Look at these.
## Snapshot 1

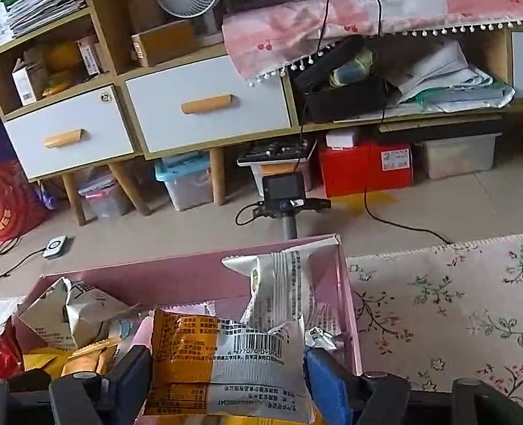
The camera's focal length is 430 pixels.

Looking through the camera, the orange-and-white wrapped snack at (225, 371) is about 128 millimetres away.
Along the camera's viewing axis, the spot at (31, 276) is 1045 millimetres out.
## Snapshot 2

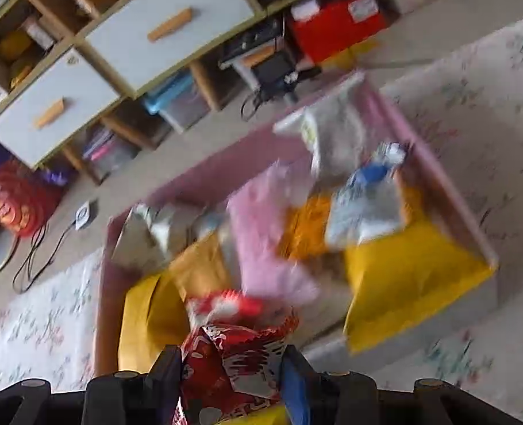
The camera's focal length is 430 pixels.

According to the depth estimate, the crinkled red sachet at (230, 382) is 128 millimetres from the camera.
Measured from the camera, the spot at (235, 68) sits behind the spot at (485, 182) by 867 millimetres.
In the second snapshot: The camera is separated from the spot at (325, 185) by 283 millimetres.
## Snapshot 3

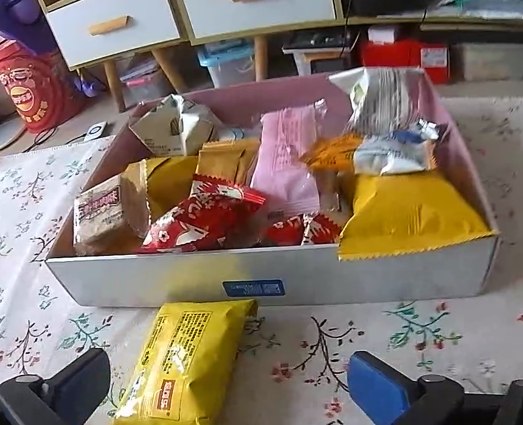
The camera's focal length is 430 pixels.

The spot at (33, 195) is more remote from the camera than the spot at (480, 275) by 197 millimetres.
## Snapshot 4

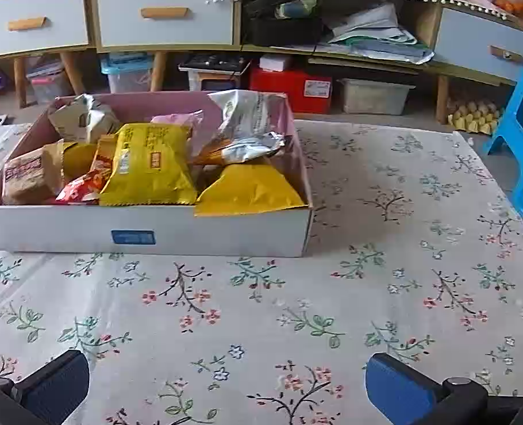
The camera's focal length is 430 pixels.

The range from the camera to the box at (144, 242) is 297 millimetres.
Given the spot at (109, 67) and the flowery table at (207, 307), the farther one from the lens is the spot at (109, 67).
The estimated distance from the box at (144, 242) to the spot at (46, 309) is 86 millimetres.
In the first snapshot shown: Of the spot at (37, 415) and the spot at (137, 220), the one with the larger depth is the spot at (137, 220).
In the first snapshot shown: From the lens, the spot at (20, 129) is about 1019 millimetres away.
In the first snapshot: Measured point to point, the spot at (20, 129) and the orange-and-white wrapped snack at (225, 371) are 1134 millimetres apart.
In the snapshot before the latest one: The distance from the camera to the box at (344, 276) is 205 millimetres.
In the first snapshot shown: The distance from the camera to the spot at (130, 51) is 995 millimetres.
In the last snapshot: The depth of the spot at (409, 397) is 101 millimetres.
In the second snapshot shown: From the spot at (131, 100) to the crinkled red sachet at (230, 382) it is 1114 millimetres.
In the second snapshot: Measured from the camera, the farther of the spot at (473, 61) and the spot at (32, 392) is the spot at (473, 61).
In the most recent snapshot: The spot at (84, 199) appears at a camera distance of 277 millimetres.
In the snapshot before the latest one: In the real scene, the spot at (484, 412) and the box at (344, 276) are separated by 129 millimetres, point to point.
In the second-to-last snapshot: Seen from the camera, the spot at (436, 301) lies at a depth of 213 millimetres.
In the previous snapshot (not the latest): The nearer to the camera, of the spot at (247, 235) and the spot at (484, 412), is the spot at (484, 412).
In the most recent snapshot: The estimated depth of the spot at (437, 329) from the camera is 274 millimetres.
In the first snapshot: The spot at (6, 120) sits 1011 millimetres from the camera.
